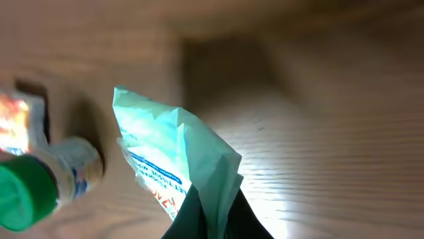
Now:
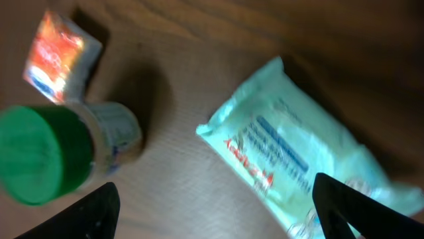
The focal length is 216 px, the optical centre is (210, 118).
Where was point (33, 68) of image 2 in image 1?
[0, 137]
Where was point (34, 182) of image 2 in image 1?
[18, 214]
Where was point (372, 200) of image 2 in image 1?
on the gripper
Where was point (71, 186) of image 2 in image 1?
[45, 207]
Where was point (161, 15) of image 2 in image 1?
[72, 60]
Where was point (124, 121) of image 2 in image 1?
[77, 149]
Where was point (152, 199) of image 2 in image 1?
[128, 199]
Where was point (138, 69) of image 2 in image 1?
[76, 106]
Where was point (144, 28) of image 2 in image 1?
[66, 74]
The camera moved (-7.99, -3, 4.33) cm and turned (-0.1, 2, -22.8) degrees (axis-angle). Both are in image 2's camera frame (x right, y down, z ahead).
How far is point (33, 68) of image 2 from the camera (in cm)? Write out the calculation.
Same point in image 1: (0, 137)
Lens distortion: small
Corrected for the turn = (0, 137) rotated by (0.1, -2, 22.8) degrees = (-6, 50)
Parallax in x = -6 - 33 = -39 px
Pixels from centre = -6 - 210 = -216 px
Depth = (focal length * move right - pixels from centre * move ahead) / parallax = (216 * (-7.99) - (-216) * 4.33) / (-39) = (-1725.84 - (-935.28)) / (-39) = -790.56 / (-39) = 20.3 cm
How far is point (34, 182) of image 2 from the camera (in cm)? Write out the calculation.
Same point in image 1: (18, 214)
Lens distortion: small
Corrected for the turn = (18, 214) rotated by (0.1, -2, 22.8) degrees = (-19, 131)
Parallax in x = -19 - 34 = -53 px
Pixels from centre = -19 - 210 = -229 px
Depth = (focal length * move right - pixels from centre * move ahead) / parallax = (216 * (-7.99) - (-229) * 4.33) / (-53) = (-1725.84 - (-991.57)) / (-53) = -734.27 / (-53) = 13.9 cm
